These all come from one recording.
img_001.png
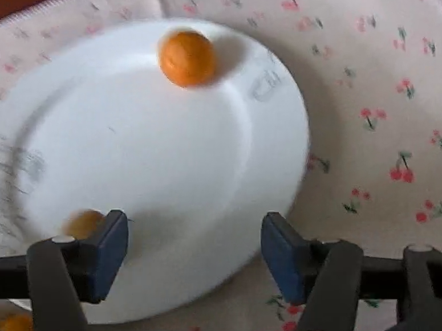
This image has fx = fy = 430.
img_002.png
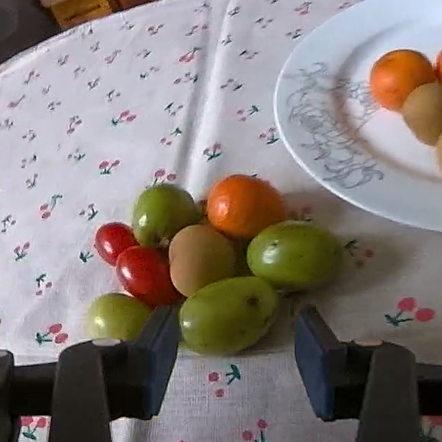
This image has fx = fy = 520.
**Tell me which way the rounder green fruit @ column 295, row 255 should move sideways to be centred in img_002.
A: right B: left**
B

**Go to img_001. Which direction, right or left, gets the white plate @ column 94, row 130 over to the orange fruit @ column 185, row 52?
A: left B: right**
B

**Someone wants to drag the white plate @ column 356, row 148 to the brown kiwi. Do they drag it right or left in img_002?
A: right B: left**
A

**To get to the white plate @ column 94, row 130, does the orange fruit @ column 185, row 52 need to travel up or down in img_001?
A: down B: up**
A

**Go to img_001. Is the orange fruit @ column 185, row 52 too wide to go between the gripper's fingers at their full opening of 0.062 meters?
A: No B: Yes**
A

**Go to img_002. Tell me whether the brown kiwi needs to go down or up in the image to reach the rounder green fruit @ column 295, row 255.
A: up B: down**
B

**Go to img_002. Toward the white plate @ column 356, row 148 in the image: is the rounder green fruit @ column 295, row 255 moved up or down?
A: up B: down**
A

